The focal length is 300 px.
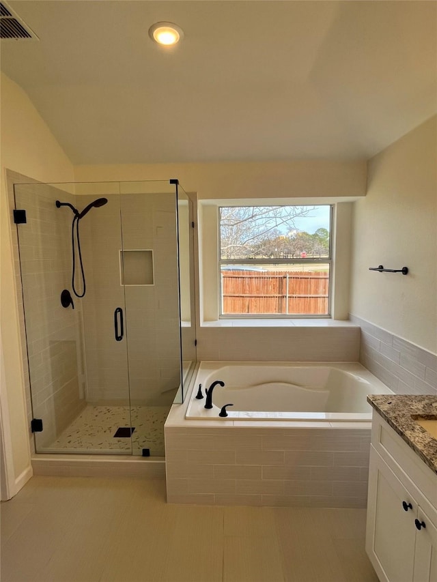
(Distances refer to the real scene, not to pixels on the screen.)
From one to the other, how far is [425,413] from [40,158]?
112 inches

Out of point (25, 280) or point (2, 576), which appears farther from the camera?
point (25, 280)

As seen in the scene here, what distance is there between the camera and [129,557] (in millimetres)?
1511

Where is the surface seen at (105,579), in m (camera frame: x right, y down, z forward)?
(-0.54, 1.38, 1.41)

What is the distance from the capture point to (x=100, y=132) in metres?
2.33

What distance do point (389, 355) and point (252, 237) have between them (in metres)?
1.67

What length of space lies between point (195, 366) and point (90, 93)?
2301mm

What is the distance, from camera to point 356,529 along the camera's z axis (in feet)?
5.46

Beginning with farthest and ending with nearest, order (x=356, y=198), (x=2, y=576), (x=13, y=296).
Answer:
(x=356, y=198)
(x=13, y=296)
(x=2, y=576)

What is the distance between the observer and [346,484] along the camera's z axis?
70.6 inches

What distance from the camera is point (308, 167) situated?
103 inches

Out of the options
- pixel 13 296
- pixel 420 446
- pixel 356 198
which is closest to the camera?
pixel 420 446

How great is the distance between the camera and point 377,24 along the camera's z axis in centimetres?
146

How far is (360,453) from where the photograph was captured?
177cm

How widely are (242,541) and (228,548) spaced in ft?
0.29

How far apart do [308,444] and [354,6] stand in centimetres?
232

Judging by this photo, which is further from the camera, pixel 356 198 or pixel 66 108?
pixel 356 198

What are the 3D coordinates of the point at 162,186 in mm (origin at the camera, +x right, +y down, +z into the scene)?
(-479, -900, 2543)

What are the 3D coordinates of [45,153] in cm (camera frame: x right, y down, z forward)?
(-133, -106, 228)

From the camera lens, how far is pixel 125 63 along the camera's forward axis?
70.2 inches

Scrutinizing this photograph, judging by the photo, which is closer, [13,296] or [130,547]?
[130,547]

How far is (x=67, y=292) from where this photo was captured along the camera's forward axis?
8.86 feet

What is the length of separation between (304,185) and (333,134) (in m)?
0.45
